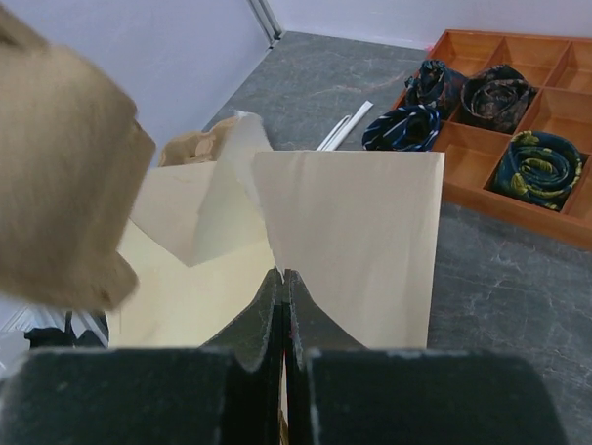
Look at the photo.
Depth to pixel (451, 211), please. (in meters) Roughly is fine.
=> Pixel (451, 211) sits about 0.51 meters away.
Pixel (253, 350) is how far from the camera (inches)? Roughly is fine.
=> Depth: 3 inches.
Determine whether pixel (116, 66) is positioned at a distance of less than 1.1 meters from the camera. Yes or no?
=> yes
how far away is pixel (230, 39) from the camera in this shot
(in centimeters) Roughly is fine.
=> 86 centimeters from the camera.
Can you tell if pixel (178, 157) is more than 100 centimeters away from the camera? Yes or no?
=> no
